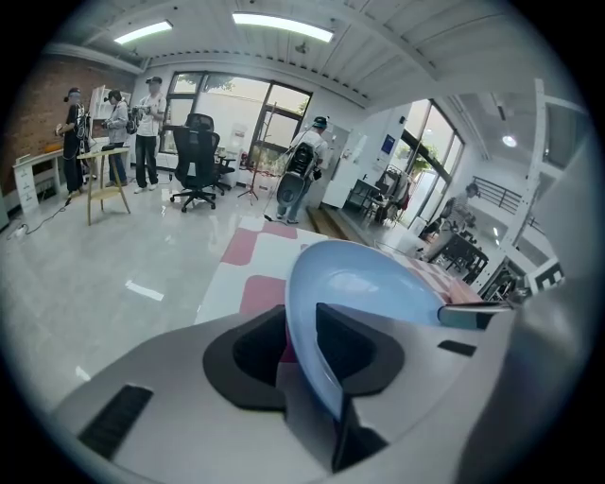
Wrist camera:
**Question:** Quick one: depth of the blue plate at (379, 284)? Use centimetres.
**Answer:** 15.8

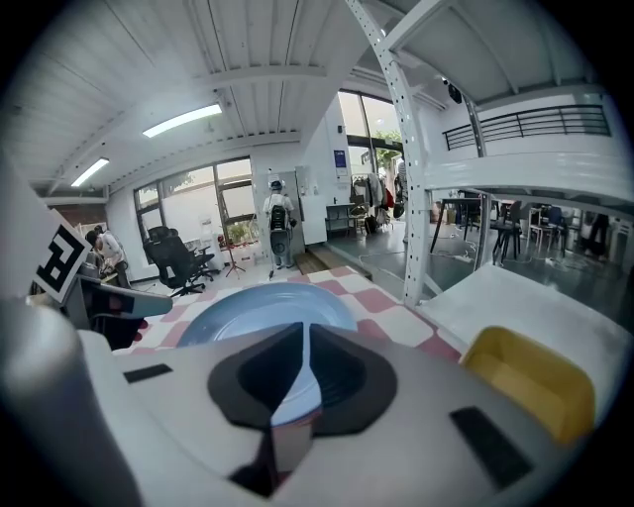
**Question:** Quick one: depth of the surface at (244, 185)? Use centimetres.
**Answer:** 326.3

